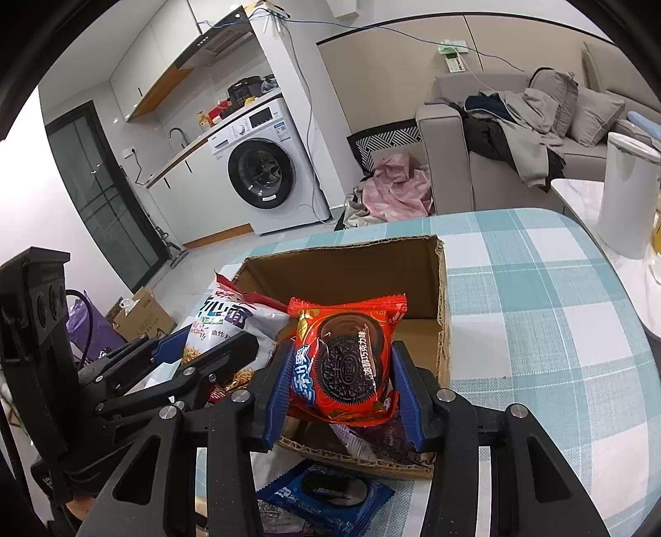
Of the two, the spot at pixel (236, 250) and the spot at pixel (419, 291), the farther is the spot at pixel (236, 250).
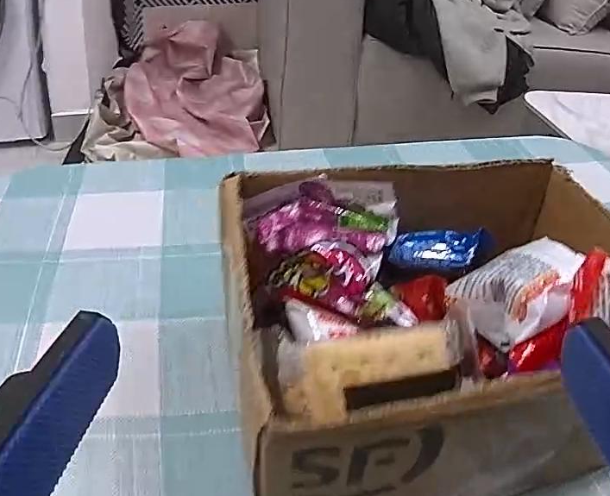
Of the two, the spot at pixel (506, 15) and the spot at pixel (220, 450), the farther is the spot at pixel (506, 15).
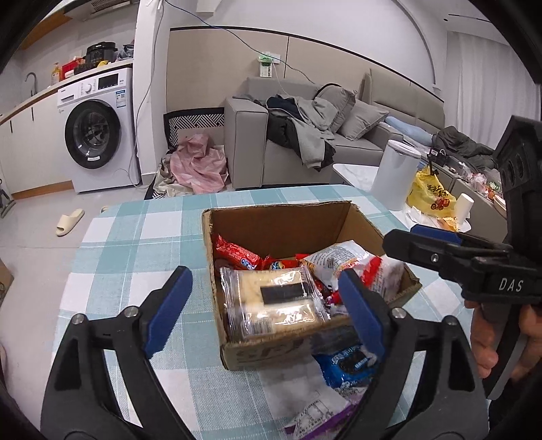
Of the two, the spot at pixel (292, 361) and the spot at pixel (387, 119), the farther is the spot at pixel (387, 119).
